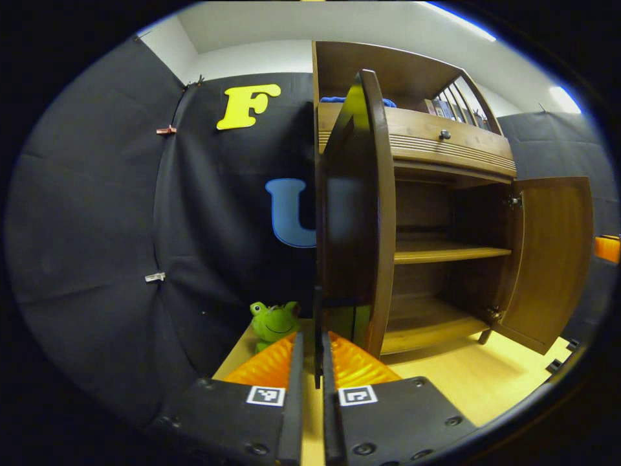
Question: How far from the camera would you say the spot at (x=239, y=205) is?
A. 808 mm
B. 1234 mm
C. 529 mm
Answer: A

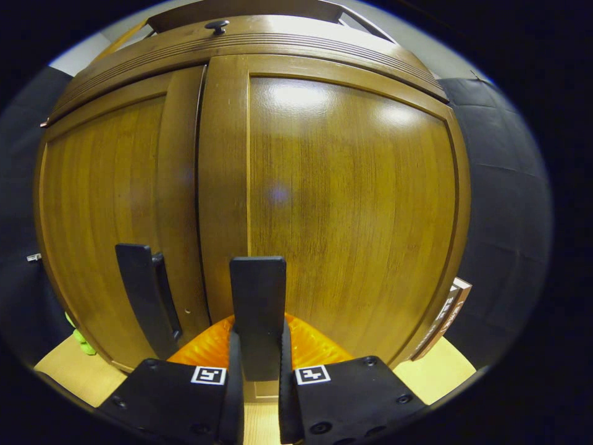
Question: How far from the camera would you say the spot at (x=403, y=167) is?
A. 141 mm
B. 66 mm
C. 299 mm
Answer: A

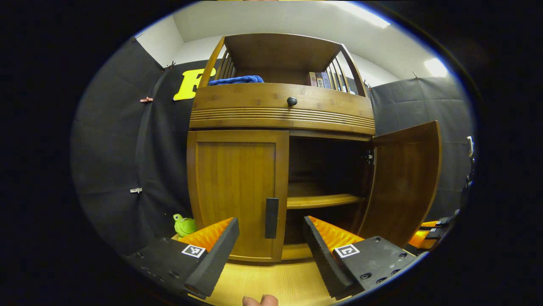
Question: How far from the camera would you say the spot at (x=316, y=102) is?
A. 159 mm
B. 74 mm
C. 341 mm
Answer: C

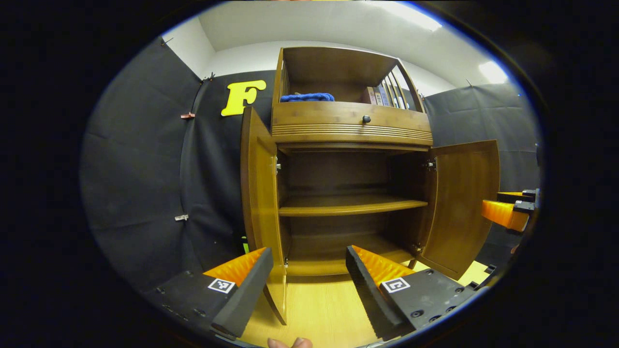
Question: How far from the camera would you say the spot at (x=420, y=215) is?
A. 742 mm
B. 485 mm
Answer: B

